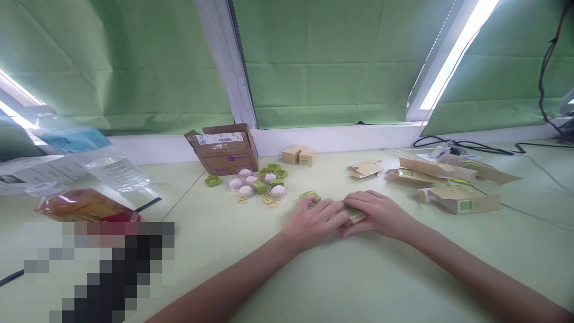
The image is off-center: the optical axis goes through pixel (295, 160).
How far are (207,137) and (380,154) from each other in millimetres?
696

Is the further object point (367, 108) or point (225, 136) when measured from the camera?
point (367, 108)

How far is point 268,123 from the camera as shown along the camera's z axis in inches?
26.30

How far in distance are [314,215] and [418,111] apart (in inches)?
31.28

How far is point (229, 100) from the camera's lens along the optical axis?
54.8 centimetres

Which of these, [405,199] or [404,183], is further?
[404,183]

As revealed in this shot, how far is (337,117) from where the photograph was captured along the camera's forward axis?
688 mm

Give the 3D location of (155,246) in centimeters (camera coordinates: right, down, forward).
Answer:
(-33.0, 27.0, 33.9)

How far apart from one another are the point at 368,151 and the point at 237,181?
604 mm

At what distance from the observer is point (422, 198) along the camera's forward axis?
37.3cm

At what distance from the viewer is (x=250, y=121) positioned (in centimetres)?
60.4

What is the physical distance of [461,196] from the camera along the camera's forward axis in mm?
346

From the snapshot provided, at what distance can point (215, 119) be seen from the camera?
625 millimetres

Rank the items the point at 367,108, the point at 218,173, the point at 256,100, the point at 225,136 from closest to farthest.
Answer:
the point at 225,136, the point at 218,173, the point at 256,100, the point at 367,108

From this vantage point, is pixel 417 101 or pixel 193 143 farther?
pixel 417 101

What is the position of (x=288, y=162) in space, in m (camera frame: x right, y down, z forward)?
(-0.025, 0.012, 0.578)

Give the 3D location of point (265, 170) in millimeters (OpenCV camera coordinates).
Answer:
(-106, 52, 521)

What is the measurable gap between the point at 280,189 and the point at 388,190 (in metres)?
0.319

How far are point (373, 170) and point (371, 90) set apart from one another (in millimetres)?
466

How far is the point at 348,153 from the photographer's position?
0.677 meters

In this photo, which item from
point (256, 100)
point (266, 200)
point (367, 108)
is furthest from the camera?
point (367, 108)

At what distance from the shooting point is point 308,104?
64.1cm

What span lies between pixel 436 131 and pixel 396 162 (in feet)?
1.098
